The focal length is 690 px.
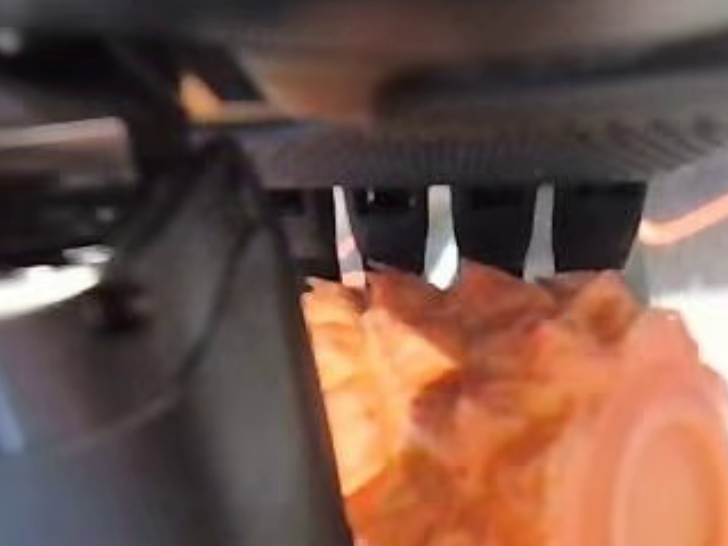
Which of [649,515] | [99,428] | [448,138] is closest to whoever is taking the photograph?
[99,428]

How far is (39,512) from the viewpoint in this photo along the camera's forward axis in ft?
0.15

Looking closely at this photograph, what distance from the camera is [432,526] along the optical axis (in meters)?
0.08

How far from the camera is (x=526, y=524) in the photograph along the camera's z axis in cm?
8.0

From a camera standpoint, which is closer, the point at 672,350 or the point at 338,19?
the point at 338,19

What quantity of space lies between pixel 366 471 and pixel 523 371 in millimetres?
25

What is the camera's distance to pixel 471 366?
0.308 ft

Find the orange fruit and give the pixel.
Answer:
(542,519)

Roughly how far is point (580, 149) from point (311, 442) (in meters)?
0.04

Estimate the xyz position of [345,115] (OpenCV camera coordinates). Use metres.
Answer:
(-0.001, -0.012, 0.059)

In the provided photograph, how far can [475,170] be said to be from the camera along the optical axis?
8.1 cm

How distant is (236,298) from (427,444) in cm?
4.5

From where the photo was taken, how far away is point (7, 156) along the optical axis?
2.12 inches

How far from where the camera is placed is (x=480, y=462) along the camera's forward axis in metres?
0.09

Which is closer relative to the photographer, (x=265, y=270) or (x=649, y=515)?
(x=265, y=270)

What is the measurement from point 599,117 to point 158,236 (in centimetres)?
3.7

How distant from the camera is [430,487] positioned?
8.6 cm

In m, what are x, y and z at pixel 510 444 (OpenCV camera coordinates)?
(0.018, 0.022, 0.085)
